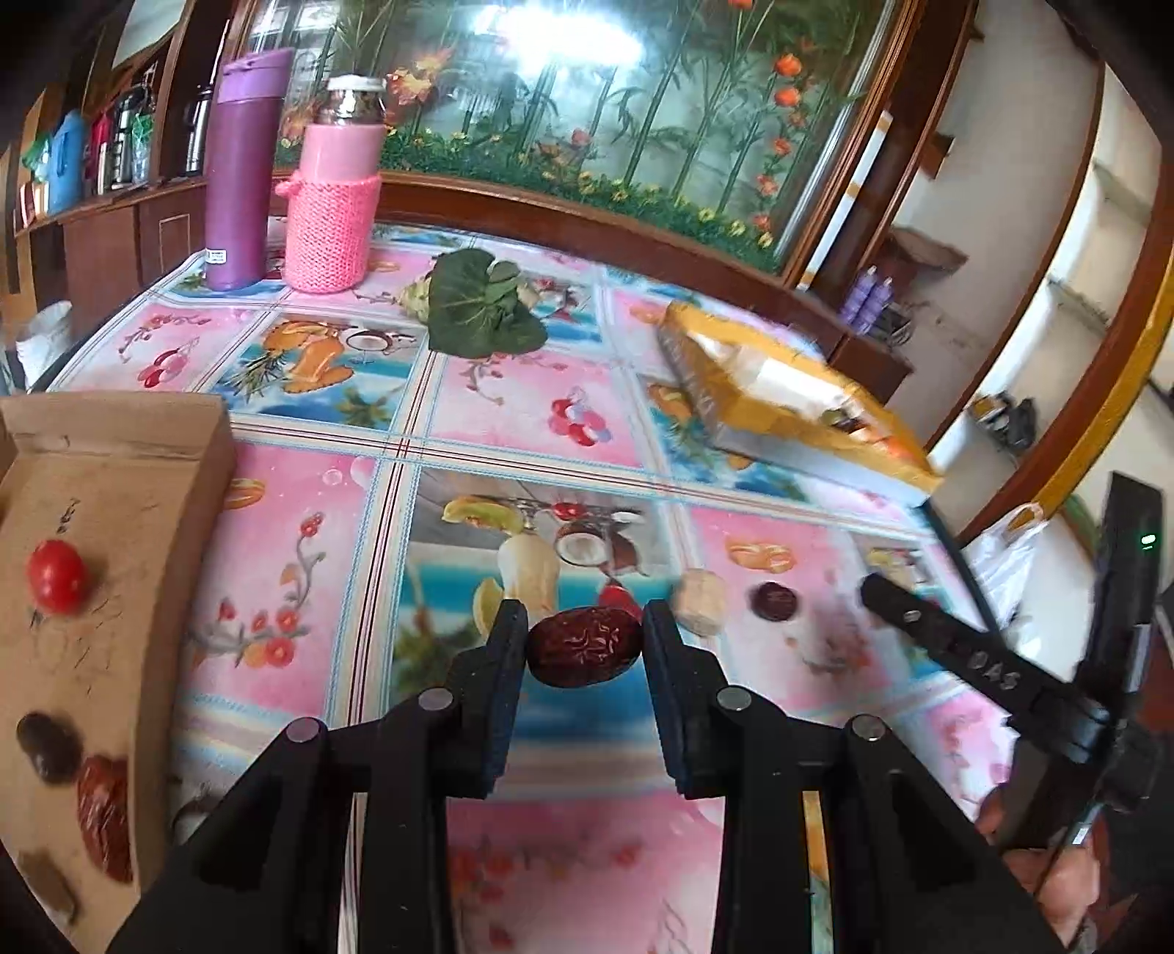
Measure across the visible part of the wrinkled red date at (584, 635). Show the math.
Actual span: about 2.3 cm
Opposite edges: (584, 607), (584, 685)
Span in the image = 685 - 607 = 78 px
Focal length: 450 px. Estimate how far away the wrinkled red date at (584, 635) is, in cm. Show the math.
Distance from the camera = focal length * actual span / span in the image = 450 * 2.3 / 78 = 13.3 cm
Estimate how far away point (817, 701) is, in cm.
18.8
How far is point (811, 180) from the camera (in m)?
1.056
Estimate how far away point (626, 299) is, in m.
0.455
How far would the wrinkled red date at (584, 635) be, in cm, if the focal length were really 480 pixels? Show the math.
Distance from the camera = focal length * actual span / span in the image = 480 * 2.3 / 78 = 14.2 cm
